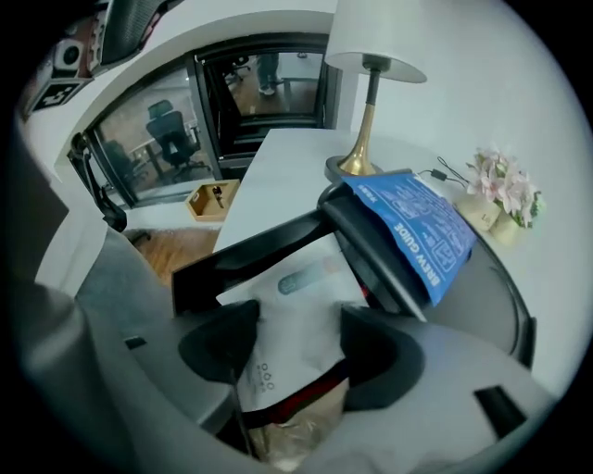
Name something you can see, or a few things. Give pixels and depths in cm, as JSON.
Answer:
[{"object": "white packet", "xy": [298, 311], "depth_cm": 10.5}]

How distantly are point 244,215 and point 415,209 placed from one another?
19.6 cm

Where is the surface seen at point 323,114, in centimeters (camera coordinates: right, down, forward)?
(19.5, -91.2, 86.6)

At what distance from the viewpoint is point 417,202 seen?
89 millimetres

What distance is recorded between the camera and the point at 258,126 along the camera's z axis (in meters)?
1.20

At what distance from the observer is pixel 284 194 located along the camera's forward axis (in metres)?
0.23

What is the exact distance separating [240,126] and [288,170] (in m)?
1.41

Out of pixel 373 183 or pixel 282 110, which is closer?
pixel 373 183

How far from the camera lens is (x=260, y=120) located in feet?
3.82

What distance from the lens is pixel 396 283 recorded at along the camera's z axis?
0.206 feet

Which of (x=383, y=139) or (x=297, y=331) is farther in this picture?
(x=383, y=139)

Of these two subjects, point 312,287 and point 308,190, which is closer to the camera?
point 312,287

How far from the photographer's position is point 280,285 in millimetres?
106

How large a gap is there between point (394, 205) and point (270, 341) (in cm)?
13.4

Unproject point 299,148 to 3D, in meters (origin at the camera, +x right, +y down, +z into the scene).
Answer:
(0.005, -0.254, 0.378)

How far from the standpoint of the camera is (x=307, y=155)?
1.124ft

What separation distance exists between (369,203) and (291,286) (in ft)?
0.27

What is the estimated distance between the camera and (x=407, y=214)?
78mm
